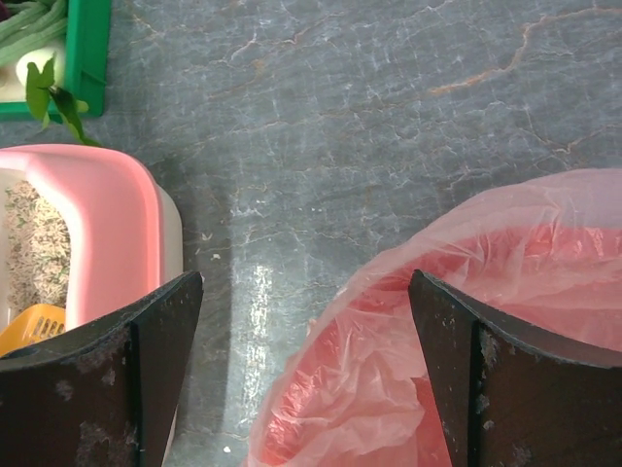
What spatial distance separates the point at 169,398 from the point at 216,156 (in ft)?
1.11

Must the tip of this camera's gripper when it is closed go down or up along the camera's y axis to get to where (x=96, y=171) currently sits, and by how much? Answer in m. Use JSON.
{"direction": "up", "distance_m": 0.070}

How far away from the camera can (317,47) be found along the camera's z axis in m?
0.40

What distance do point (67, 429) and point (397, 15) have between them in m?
0.43

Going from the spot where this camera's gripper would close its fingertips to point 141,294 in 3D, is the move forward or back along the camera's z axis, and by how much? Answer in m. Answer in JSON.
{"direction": "forward", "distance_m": 0.177}

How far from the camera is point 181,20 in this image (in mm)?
440

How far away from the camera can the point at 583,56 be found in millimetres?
343

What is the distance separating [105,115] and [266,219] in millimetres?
245

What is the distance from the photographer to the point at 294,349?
387mm

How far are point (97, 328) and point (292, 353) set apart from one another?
0.31 metres

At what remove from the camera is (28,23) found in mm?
400

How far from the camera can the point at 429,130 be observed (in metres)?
0.37

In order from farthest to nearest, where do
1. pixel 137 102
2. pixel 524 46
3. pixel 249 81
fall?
pixel 137 102 > pixel 249 81 > pixel 524 46

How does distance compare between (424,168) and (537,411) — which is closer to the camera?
(537,411)

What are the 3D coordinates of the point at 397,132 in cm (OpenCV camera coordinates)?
(8.7, -10.1, 37.7)

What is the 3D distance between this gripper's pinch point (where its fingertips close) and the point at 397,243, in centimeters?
24.0

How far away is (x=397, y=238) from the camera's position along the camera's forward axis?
14.64 inches

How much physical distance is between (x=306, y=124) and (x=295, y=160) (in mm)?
39

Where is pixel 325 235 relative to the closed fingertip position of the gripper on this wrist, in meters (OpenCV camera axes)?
(0.018, -0.016, 0.238)

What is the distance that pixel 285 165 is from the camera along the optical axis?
0.40 m

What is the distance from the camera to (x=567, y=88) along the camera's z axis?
34.5cm

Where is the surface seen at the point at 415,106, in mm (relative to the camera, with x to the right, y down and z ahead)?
(105, -126, 375)

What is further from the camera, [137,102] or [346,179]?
[137,102]

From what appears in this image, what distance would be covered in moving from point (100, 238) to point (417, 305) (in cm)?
25.6

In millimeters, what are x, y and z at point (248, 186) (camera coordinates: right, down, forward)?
(-65, -51, 409)

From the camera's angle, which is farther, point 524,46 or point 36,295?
point 36,295

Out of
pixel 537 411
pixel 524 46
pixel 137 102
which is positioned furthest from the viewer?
pixel 137 102
